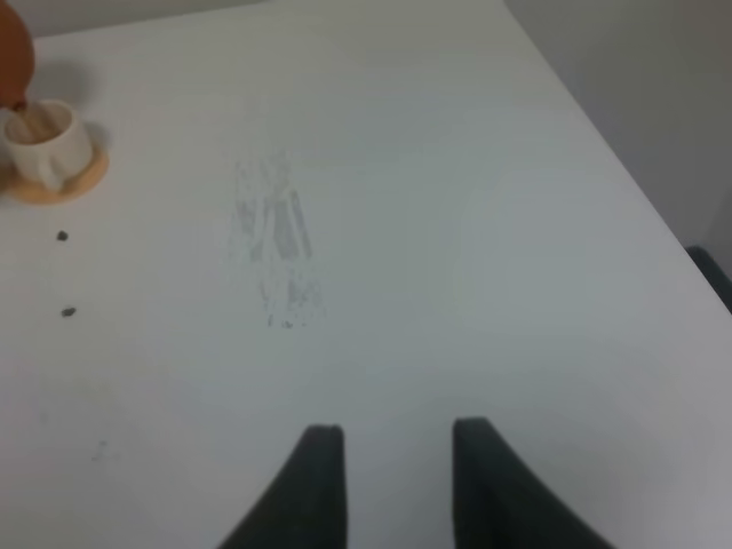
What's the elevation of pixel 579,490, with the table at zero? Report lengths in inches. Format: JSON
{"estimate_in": 0.0}

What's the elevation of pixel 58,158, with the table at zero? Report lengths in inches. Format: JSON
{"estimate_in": 1.3}

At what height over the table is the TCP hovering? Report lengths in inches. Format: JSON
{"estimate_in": 9.5}

